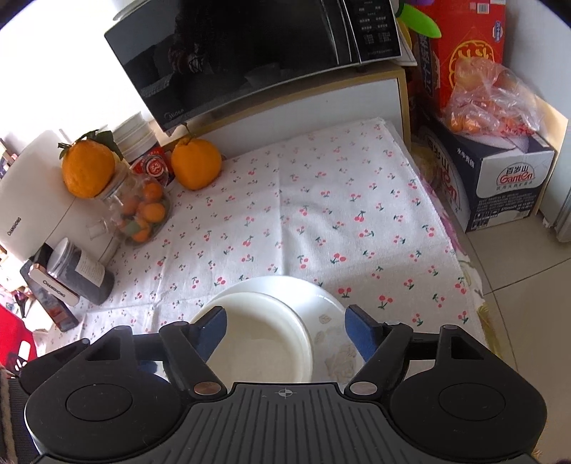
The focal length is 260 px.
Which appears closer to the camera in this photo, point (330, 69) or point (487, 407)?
point (487, 407)

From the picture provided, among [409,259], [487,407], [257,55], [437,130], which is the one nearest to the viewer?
[487,407]

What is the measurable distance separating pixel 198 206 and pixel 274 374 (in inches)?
13.07

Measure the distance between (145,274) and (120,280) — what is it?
0.070 metres

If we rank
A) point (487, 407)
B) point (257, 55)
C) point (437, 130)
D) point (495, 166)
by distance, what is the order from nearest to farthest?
point (487, 407), point (257, 55), point (495, 166), point (437, 130)

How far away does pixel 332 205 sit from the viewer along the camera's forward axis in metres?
0.353

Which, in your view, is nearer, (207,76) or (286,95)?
(207,76)

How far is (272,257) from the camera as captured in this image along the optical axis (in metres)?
0.333

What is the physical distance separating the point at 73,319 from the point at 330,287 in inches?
19.05

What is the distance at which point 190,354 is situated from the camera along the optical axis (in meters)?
0.072

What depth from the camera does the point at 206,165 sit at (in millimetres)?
446

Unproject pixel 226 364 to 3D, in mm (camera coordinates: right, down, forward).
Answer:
(-52, 102, 211)

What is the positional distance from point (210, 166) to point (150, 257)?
0.192 m

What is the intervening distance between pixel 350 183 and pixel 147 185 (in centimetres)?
35.1

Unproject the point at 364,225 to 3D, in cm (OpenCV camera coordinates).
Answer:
(9.6, -2.6, 31.8)

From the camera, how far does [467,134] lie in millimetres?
452

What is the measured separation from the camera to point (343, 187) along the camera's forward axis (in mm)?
368

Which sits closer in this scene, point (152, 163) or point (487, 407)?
point (487, 407)

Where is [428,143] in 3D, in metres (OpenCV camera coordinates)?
(0.410, -0.297, 0.652)

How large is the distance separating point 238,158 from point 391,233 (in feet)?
1.123

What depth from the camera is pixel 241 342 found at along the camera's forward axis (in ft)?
0.721

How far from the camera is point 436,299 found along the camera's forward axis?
0.754 ft

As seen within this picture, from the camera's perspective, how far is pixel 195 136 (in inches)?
19.55
